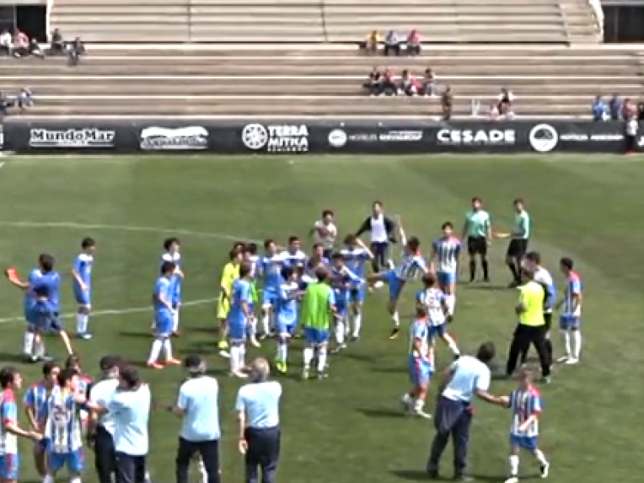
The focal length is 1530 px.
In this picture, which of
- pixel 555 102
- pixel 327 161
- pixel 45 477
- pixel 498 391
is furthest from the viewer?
pixel 555 102

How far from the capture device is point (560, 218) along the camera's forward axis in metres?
42.3

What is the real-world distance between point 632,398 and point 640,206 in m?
23.1

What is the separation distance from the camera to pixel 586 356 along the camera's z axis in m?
25.7

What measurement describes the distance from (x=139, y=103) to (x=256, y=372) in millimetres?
52774

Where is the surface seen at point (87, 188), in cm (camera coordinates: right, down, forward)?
(-751, -170, 4879)

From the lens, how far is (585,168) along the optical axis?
56342mm

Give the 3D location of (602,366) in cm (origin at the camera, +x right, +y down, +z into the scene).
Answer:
(457, 204, 2503)

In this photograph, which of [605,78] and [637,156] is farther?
[605,78]

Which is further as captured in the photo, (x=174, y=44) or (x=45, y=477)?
(x=174, y=44)

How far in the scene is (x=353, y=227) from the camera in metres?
40.3

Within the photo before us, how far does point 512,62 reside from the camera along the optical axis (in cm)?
7458

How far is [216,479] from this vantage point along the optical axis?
57.5 ft

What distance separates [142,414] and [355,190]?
32179mm

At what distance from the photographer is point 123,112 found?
68.2 m

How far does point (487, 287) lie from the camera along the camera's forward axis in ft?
106

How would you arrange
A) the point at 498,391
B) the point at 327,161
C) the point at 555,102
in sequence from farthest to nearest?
the point at 555,102 > the point at 327,161 > the point at 498,391

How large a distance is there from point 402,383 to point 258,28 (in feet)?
181

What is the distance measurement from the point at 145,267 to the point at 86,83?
38668 mm

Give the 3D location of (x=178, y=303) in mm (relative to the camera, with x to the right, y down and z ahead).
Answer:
(-2443, 1060, 25950)

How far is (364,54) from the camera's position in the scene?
75.3 meters

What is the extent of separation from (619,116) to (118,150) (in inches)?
873

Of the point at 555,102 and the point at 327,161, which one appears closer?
the point at 327,161
